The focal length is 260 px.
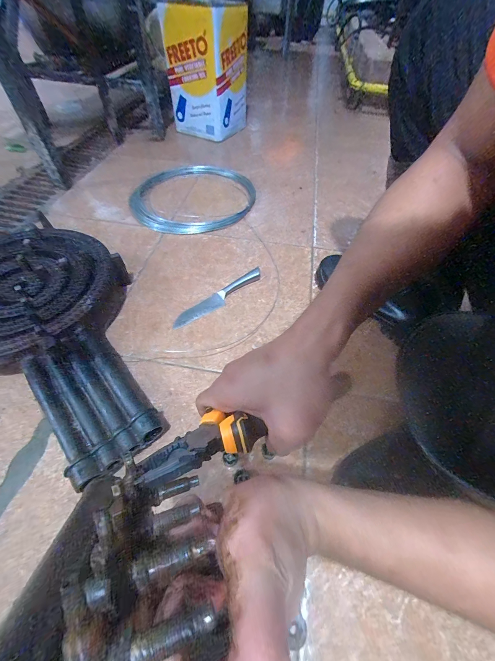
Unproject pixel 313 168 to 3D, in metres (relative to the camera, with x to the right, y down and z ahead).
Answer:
(0.244, -0.602, 0.964)

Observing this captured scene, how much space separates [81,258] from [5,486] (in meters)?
0.403

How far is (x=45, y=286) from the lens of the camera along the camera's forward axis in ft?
1.598

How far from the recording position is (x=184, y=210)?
0.784 meters

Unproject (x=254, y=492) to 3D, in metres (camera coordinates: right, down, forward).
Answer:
(0.004, 0.088, 0.141)

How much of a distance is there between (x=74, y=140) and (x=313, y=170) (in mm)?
982

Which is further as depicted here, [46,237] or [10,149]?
[10,149]

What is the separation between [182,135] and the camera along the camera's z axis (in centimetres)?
109.4

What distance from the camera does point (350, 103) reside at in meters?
1.442

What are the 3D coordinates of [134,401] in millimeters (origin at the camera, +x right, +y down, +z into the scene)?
(-166, 103, 378)

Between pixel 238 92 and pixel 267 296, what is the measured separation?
1.007 meters

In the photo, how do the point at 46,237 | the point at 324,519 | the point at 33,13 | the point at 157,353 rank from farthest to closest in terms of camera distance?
the point at 33,13
the point at 46,237
the point at 157,353
the point at 324,519

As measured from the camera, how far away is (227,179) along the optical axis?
0.904 metres

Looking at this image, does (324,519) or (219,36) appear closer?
(324,519)

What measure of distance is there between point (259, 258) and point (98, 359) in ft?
1.404

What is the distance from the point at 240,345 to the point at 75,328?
28.5 centimetres

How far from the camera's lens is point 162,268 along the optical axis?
2.046 ft

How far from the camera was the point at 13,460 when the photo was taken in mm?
378

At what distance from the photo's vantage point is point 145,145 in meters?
1.052

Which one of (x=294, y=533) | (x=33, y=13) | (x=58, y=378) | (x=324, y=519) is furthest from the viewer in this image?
(x=33, y=13)

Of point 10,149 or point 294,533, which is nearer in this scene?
point 294,533

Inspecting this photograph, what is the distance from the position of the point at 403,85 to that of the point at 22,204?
193.2 cm

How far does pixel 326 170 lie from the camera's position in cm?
96.3
